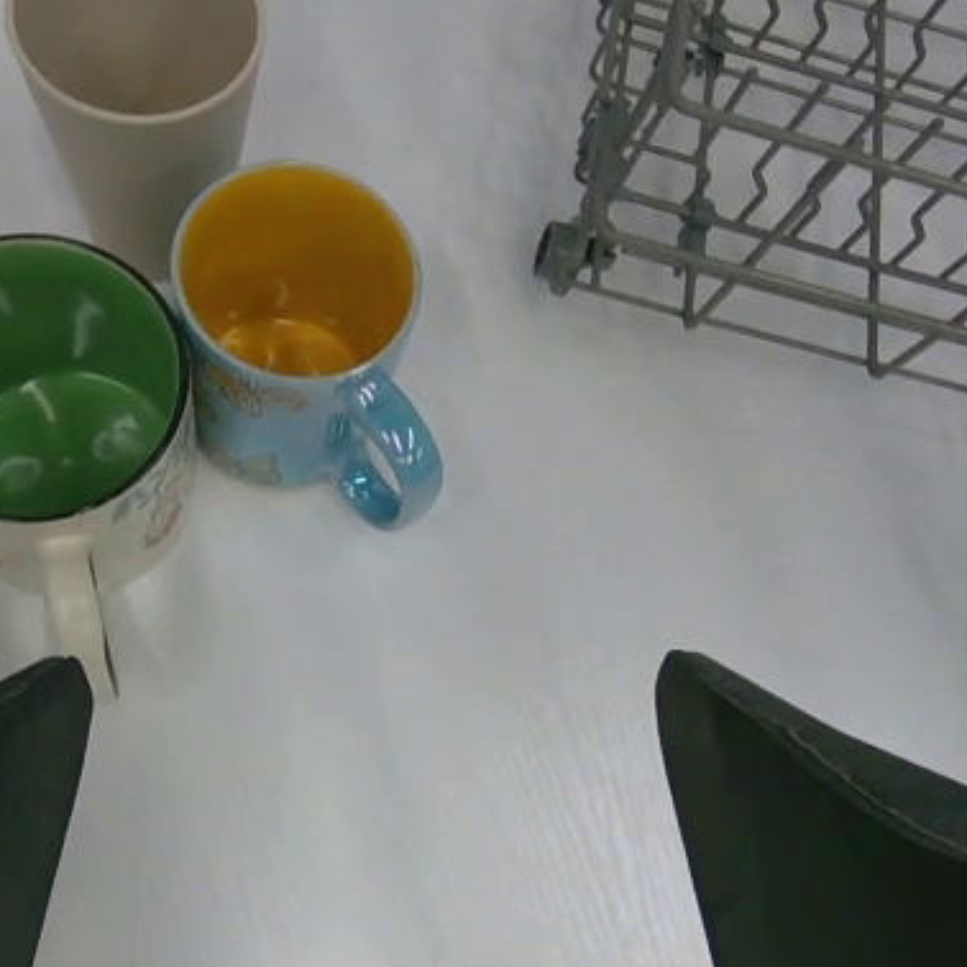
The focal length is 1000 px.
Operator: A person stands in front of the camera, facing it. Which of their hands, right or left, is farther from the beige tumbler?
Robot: left
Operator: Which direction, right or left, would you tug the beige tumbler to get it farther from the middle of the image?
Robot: left
